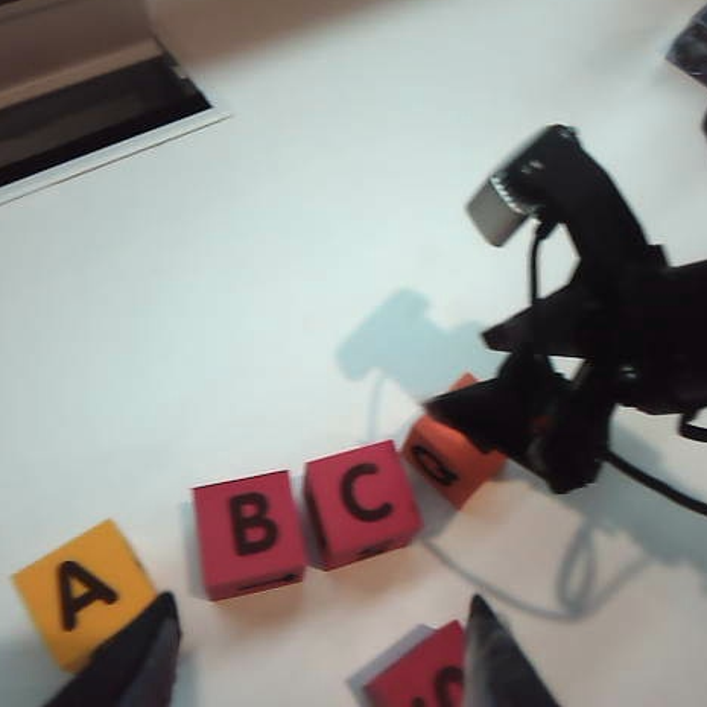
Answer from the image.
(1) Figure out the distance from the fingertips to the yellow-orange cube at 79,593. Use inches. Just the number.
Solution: 11.0
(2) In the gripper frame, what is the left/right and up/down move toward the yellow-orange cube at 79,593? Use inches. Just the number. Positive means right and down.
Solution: -5.4, 7.1
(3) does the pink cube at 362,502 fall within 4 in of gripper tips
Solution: nope
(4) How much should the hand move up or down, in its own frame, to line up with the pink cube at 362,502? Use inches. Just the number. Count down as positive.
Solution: 6.7
